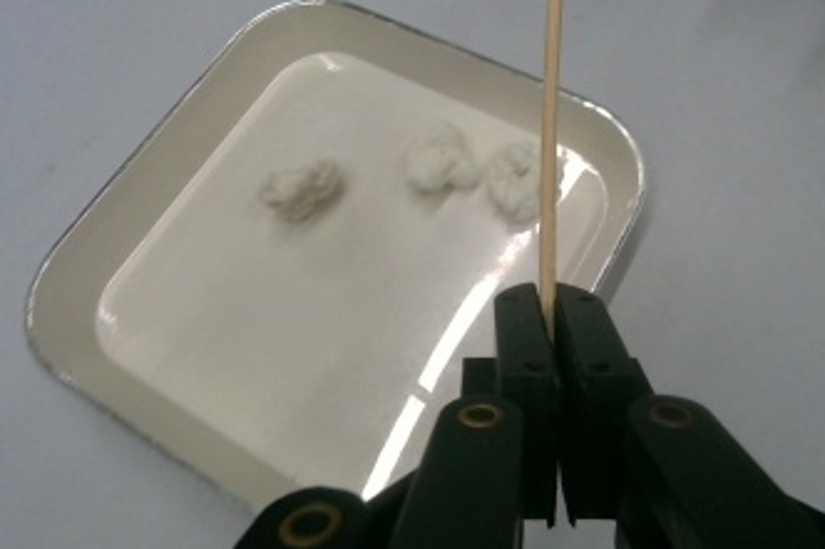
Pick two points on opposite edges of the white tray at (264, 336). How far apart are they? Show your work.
Actual span ≈ 14.8 cm
Opposite edges: (172, 451), (444, 43)
Span in the image = √((444 − 172)² + (451 − 43)²) = 490 px
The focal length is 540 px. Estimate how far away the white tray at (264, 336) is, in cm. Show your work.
Distance = focal length × actual span ÷ span in the image = 540 × 14.8 ÷ 490 = 16.3 cm
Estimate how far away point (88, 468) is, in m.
0.158
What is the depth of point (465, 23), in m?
0.205
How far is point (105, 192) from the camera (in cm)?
16.6
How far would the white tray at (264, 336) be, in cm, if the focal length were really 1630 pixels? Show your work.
Distance = focal length × actual span ÷ span in the image = 1630 × 14.8 ÷ 490 = 49.2 cm
